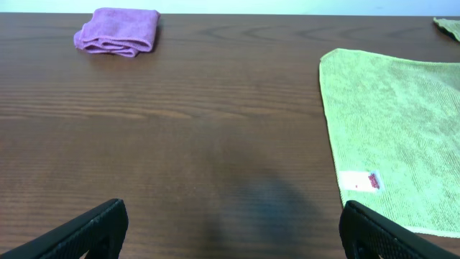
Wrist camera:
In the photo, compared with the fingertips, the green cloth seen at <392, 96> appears higher.
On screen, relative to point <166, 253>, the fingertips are higher.
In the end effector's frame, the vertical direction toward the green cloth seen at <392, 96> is down.
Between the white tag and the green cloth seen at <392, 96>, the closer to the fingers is the white tag.
